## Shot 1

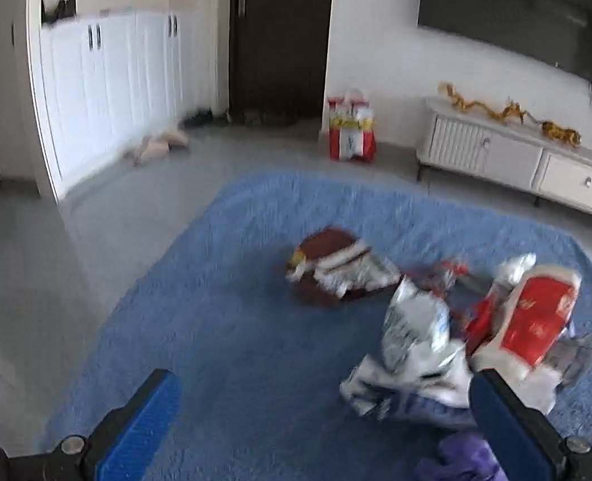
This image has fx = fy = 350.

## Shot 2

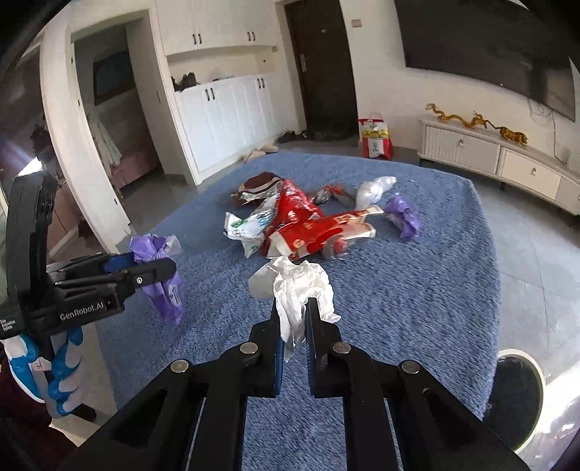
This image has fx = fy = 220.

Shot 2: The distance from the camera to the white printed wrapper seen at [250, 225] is 0.3 metres.
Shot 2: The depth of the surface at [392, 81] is 1.3 metres.
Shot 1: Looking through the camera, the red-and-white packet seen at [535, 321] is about 0.2 metres away.
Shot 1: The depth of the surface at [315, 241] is 0.4 metres.
